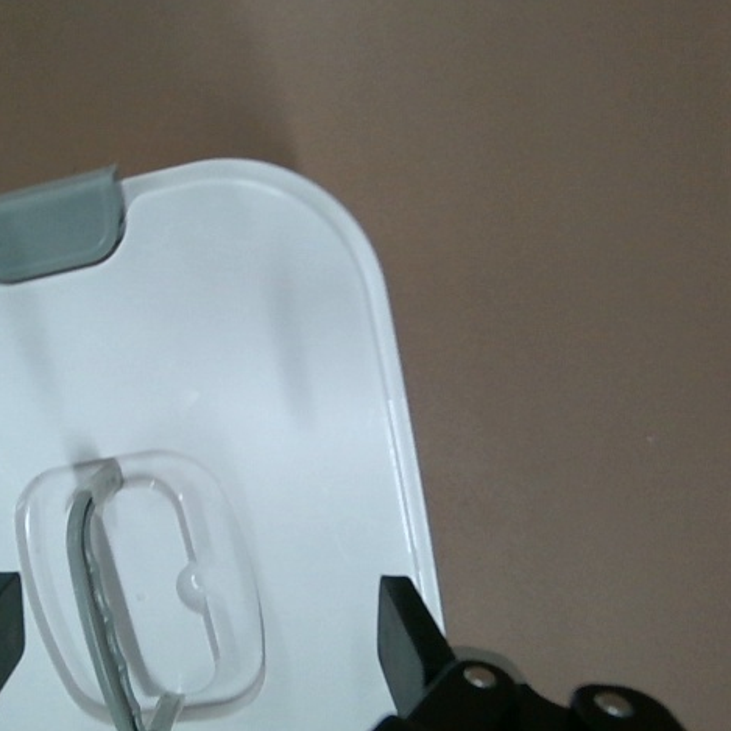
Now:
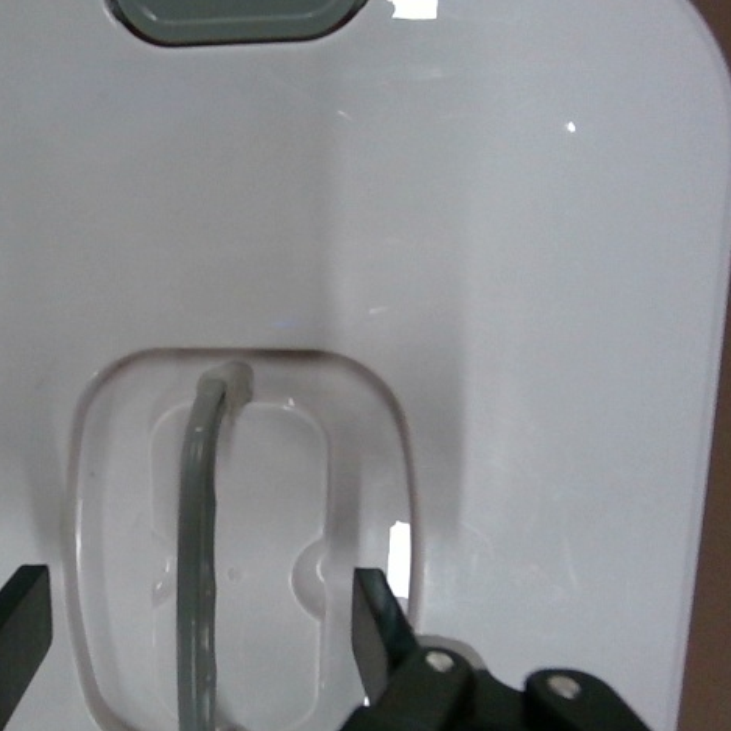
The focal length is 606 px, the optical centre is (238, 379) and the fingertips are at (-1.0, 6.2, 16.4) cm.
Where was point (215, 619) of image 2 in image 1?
[134, 627]
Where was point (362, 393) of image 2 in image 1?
[189, 470]
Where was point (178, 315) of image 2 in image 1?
[65, 444]
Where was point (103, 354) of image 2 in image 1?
[25, 476]
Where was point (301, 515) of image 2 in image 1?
[172, 552]
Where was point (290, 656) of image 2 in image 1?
[190, 642]
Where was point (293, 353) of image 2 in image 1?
[141, 454]
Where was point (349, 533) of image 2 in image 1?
[206, 558]
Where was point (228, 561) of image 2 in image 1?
[134, 590]
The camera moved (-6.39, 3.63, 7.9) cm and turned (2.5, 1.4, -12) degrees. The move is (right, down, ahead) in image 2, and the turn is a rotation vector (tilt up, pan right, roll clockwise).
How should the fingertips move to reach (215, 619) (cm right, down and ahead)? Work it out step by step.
Same point in image 1: (134, 627)
Lens distortion: small
Without the rotation = (134, 627) rotated by (-2.5, -1.4, 12) degrees = (63, 630)
Shift in x = 63 - 215 = -152 px
Pixels from centre = 63 - 238 = -175 px
Depth = (focal length · move right - pixels from centre · move ahead) / shift = (606 · (-6.39) - (-175) · 7.9) / (-152) = (-3872.34 - (-1382.5)) / (-152) = -2489.84 / (-152) = 16.4 cm
Right of the camera = (x - centre x) · depth / focal length = (215 - 238) · 16.4 / 606 = -0.6 cm
Down from the camera = (y - centre y) · depth / focal length = (619 - 379) · 16.4 / 606 = 6.5 cm
Offset = (right, down, depth) - fingertips = (-0.6, 6.5, 16.4) - (-1.0, 6.2, 16.4) = (0.4, 0.3, 0.0) cm
Between the fingers? yes
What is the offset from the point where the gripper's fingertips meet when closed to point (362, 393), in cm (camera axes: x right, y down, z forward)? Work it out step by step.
Same point in image 1: (189, 470)
Lens distortion: small
Without the rotation = (189, 470) rotated by (-2.5, -1.4, 12) degrees = (153, 483)
Shift in x = 153 - 362 = -209 px
Pixels from centre = 153 - 238 = -85 px
Depth = (focal length · move right - pixels from centre · move ahead) / shift = (606 · (-6.39) - (-85) · 7.9) / (-209) = (-3872.34 - (-671.5)) / (-209) = -3200.84 / (-209) = 15.3 cm
Right of the camera = (x - centre x) · depth / focal length = (362 - 238) · 15.3 / 606 = 3.1 cm
Down from the camera = (y - centre y) · depth / focal length = (393 - 379) · 15.3 / 606 = 0.4 cm
Offset = (right, down, depth) - fingertips = (3.1, 0.4, 15.3) - (-1.0, 6.2, 16.4) = (4.1, -5.8, -1.1) cm
Between the fingers? no
